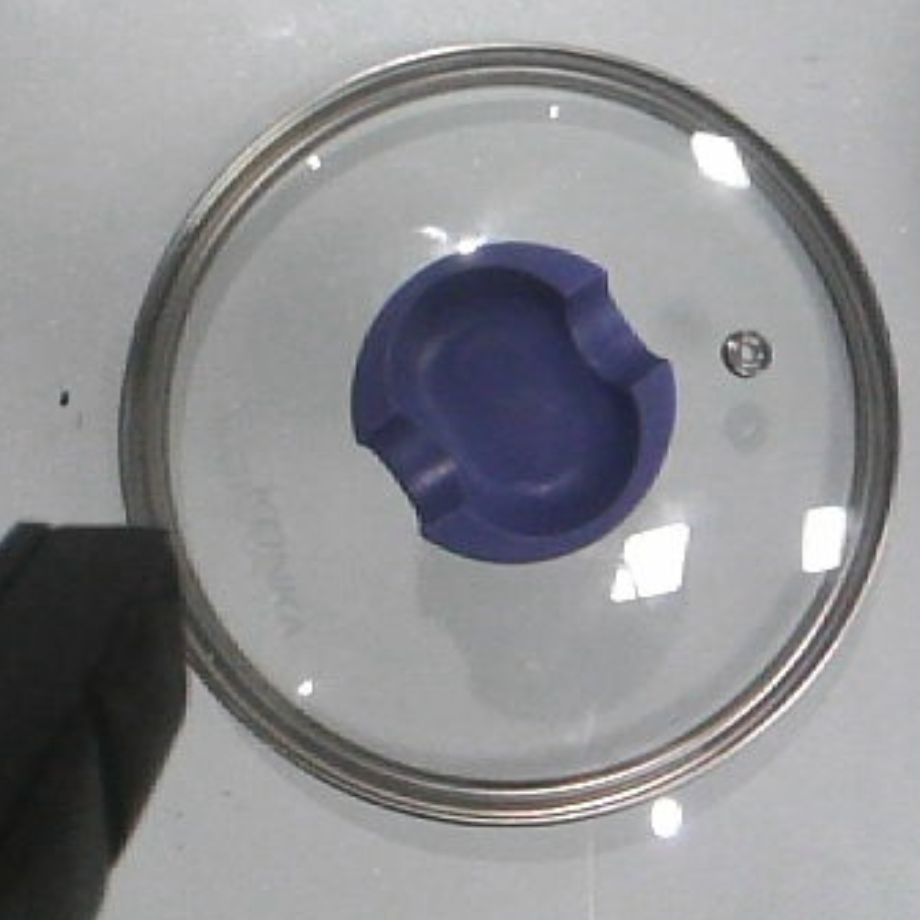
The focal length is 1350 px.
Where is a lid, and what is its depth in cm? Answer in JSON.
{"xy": [507, 398], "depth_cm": 25.9}
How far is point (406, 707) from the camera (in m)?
0.30
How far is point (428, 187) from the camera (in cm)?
31.4
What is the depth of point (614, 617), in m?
0.31
